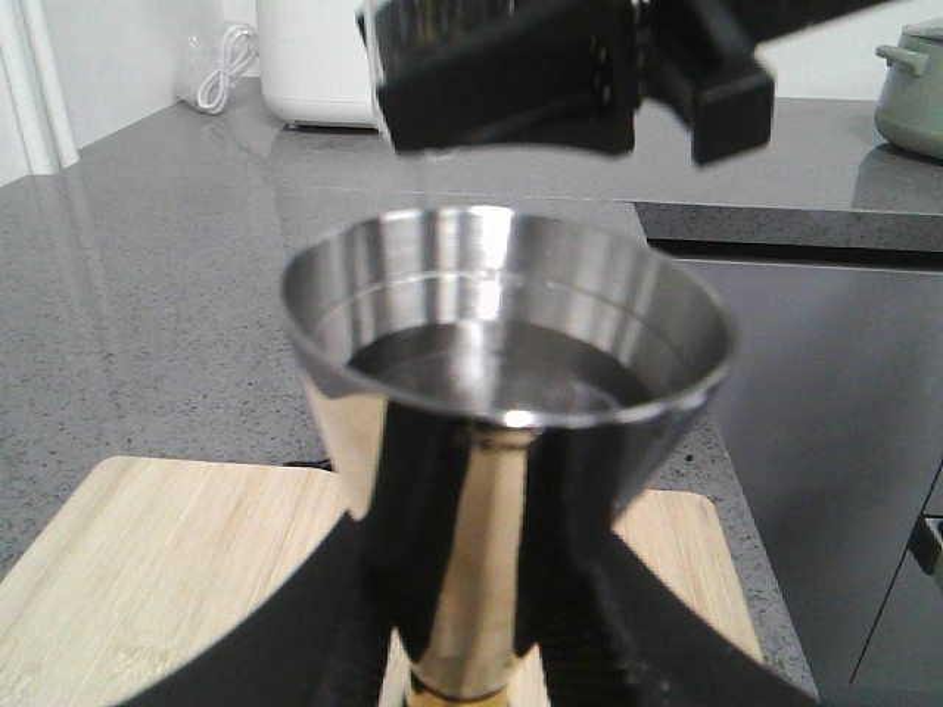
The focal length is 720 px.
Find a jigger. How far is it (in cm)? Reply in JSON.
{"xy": [509, 364], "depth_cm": 10.0}
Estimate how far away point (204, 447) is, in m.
0.364
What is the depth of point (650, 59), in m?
0.205
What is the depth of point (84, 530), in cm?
28.7
